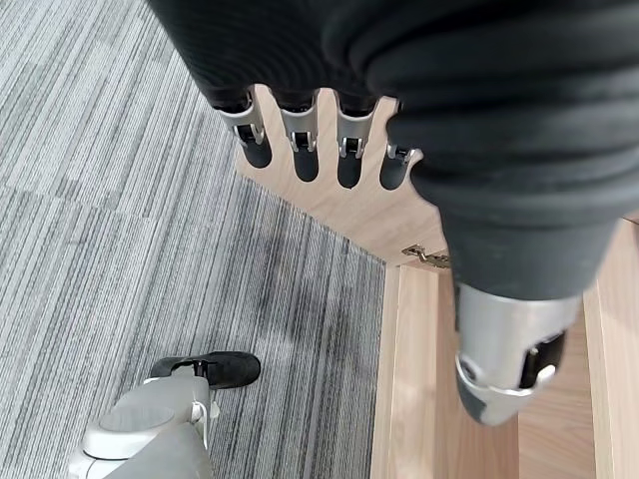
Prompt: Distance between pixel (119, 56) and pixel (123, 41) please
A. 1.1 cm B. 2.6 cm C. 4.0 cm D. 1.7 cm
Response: C. 4.0 cm

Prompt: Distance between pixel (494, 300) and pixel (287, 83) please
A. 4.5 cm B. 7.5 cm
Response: B. 7.5 cm

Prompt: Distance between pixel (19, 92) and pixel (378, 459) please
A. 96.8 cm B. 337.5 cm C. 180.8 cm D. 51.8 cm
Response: A. 96.8 cm

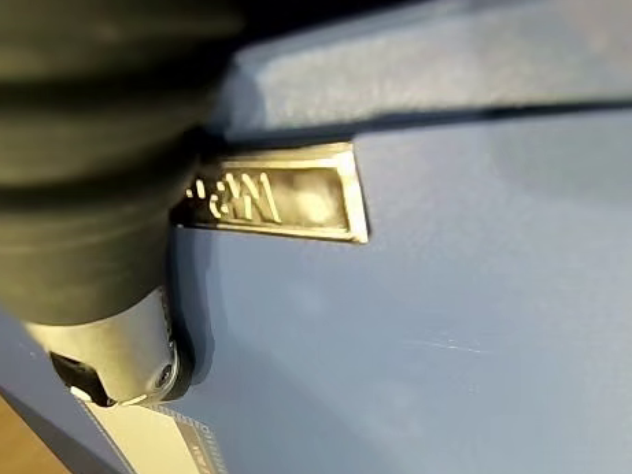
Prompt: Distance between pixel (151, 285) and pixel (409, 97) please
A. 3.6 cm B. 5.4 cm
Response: B. 5.4 cm

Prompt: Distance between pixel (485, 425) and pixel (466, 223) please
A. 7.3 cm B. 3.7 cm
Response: B. 3.7 cm

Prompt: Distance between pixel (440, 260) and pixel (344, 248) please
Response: 1.6 cm

